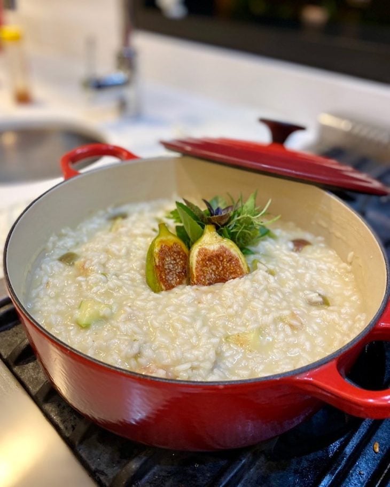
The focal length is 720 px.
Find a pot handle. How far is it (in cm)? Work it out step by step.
Position in the image: (91, 154)
Edge pixels: (60, 163), (132, 152)
Apparent span = √((132 − 60)² + (163 − 152)²) = 73 px
Physical span ≈ 7.0 cm
Distance from the camera = focal length × physical span ÷ apparent span = 720 × 7.0 ÷ 73 = 69.0 cm
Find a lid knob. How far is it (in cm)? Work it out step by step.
Position in the image: (280, 130)
Edge pixels: (258, 120), (304, 130)
Apparent span = √((304 − 258)² + (130 − 120)²) = 47 px
Physical span ≈ 4.8 cm
Distance from the camera = focal length × physical span ÷ apparent span = 720 × 4.8 ÷ 47 = 73.5 cm
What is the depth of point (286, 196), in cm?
69.7
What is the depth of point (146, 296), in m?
0.592
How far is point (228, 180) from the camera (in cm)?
71.6
